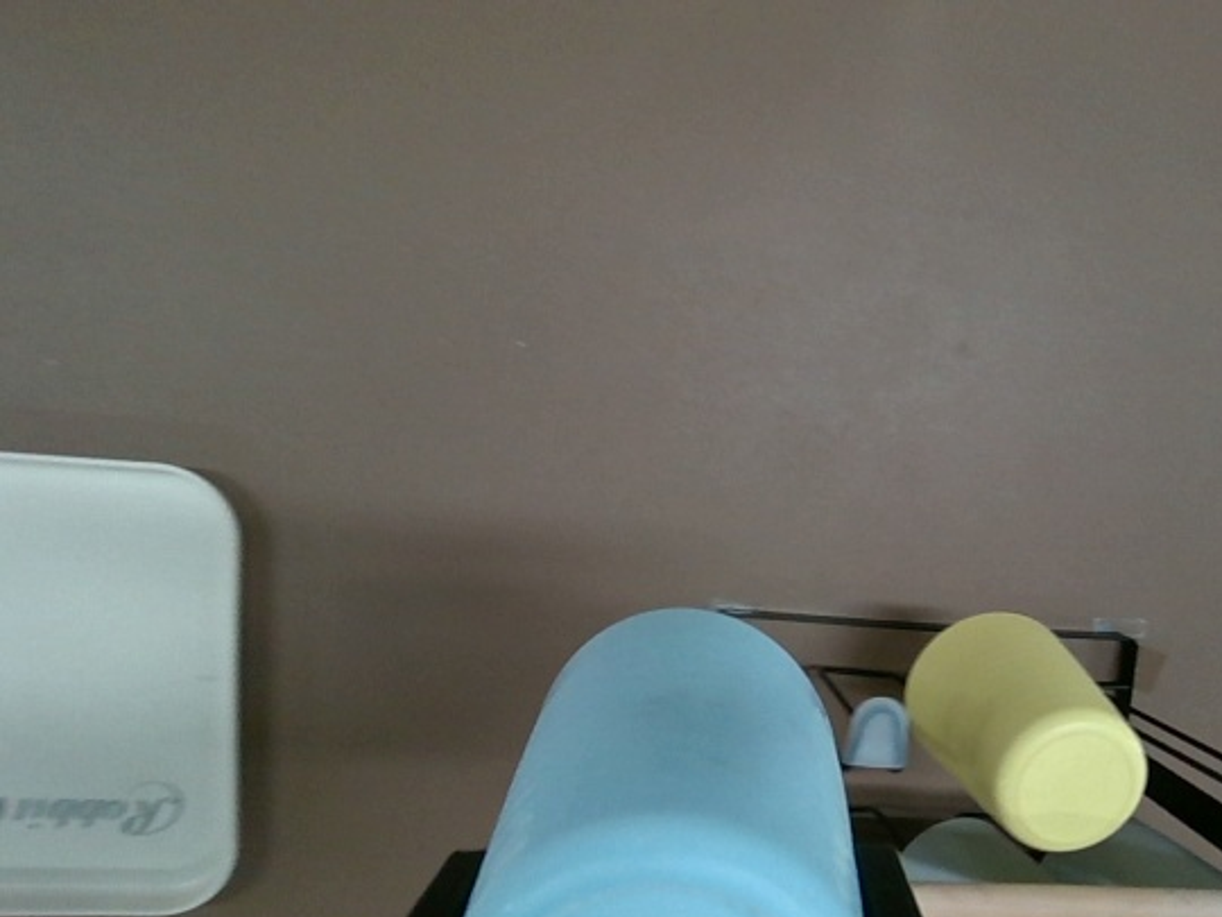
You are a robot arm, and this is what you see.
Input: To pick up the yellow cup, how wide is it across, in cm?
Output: 6.3 cm
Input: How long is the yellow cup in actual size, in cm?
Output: 10.0 cm
